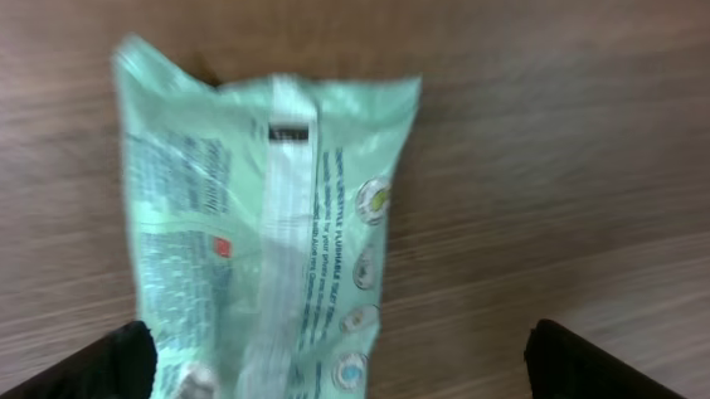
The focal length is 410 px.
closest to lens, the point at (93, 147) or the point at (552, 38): the point at (93, 147)
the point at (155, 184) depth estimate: 10.9 centimeters
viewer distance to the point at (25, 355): 12.5 centimeters
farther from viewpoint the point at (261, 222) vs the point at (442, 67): the point at (442, 67)
